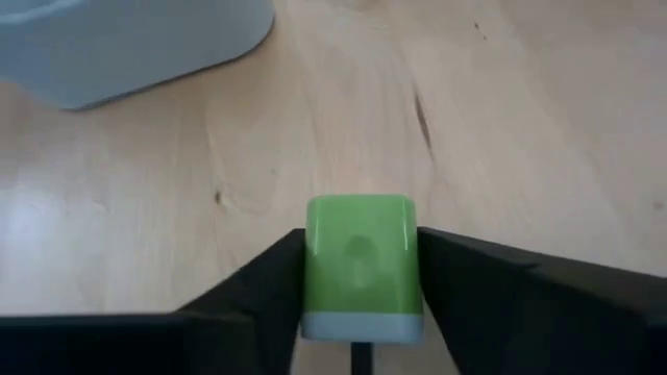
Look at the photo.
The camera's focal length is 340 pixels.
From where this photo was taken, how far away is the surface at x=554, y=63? approximately 13.5 cm
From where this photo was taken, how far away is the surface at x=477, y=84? approximately 13.6 cm
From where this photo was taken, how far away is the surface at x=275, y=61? approximately 15.7 cm
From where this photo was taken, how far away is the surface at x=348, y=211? approximately 9.6 cm
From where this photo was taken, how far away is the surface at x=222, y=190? approximately 13.7 cm
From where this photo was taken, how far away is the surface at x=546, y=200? approximately 11.6 cm
